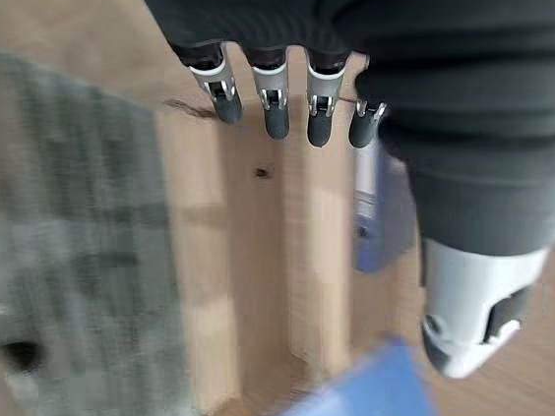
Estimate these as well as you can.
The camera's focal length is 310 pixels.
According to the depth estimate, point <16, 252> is 57.4cm from the camera.
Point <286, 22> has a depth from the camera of 7.2cm.
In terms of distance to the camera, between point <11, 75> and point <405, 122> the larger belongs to point <11, 75>.
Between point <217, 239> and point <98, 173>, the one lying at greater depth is point <217, 239>.
